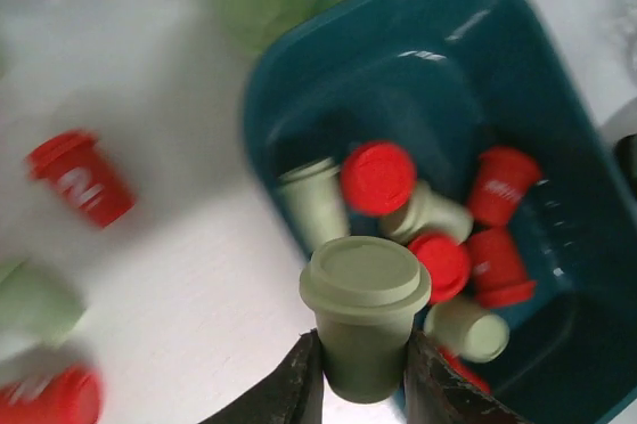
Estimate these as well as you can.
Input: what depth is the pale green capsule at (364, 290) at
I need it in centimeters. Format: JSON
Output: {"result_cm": 12}
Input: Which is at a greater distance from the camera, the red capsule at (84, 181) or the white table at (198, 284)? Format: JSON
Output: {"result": "white table"}
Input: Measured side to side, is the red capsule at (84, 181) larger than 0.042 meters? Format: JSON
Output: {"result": false}
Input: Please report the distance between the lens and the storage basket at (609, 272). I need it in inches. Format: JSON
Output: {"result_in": 10}
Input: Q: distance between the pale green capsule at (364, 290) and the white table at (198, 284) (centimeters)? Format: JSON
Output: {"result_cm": 15}
